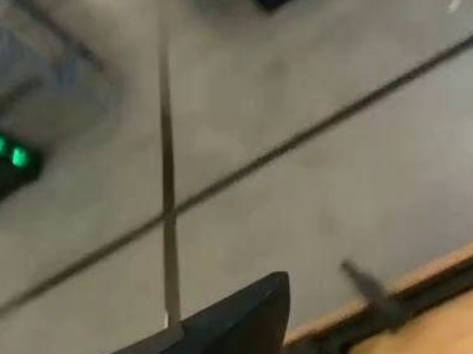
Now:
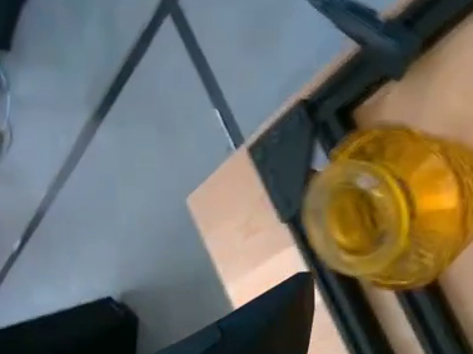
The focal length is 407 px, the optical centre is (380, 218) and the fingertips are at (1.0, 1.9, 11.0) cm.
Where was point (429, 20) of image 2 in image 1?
[423, 298]
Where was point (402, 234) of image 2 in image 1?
out of view
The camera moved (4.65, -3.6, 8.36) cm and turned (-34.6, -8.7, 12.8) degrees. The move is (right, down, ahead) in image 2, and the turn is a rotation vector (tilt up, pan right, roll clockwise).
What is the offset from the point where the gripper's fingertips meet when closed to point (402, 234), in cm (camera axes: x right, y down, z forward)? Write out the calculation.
Match in image 1: out of view, so can't triangulate
Depth ~ 14.9 cm
Right of the camera = (x - centre x) * depth / focal length = (402 - 380) * 14.9 / 407 = 0.8 cm
Down from the camera = (y - centre y) * depth / focal length = (234 - 218) * 14.9 / 407 = 0.6 cm
From the fingertips = (right, down, depth) - fingertips = (0.8, 0.6, 14.9) - (1.0, 1.9, 11.0) = (-0.2, -1.3, 3.9) cm
Between the fingers? no
